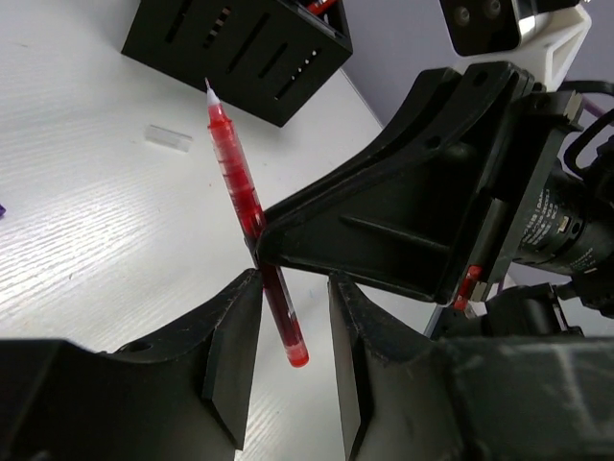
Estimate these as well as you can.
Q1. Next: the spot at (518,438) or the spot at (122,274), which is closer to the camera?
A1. The spot at (518,438)

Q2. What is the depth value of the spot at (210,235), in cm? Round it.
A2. ~33 cm

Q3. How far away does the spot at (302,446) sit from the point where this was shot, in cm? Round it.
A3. ~30 cm

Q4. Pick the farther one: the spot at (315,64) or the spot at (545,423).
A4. The spot at (315,64)

